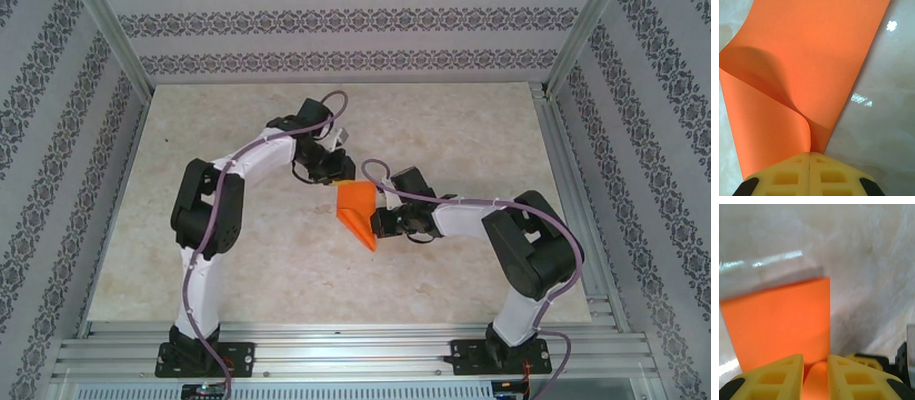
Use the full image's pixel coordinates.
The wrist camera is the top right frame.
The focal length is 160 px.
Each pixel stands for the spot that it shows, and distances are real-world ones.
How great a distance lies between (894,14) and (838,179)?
8.1 cm

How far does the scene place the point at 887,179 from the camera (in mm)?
78

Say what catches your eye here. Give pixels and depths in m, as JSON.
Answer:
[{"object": "curled sheet", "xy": [801, 69], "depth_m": 0.093}]

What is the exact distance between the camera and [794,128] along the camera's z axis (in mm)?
96

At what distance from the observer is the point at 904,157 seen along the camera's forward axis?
75mm

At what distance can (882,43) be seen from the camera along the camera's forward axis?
0.262 ft

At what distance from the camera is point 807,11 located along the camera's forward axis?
0.091 m

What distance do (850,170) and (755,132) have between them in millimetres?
66

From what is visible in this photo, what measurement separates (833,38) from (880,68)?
0.095 feet

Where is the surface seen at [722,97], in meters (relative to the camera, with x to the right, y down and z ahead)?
(-0.078, -0.001, 0.129)

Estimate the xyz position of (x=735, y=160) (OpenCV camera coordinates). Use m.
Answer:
(-0.063, 0.049, 0.121)

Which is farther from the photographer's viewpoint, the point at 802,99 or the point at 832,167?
the point at 802,99

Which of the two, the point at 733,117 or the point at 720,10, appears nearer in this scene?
the point at 733,117

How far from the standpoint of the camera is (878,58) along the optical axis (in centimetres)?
8.0

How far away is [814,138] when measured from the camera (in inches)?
3.56

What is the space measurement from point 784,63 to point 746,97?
0.118 feet

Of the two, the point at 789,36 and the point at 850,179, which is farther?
the point at 789,36

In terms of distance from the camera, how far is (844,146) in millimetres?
86
